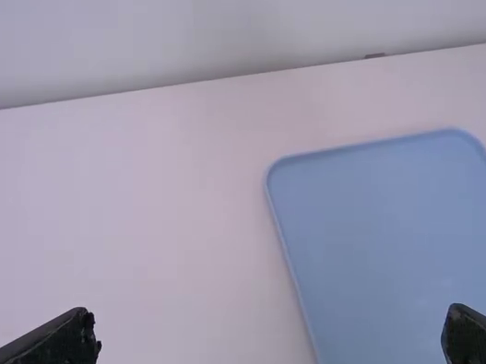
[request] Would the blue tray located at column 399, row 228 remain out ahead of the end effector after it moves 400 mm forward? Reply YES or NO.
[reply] NO
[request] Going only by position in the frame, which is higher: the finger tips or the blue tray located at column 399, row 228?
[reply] the blue tray located at column 399, row 228
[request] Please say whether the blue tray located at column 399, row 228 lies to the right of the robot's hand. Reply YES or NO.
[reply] YES
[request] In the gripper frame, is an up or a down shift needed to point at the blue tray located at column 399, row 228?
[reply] down
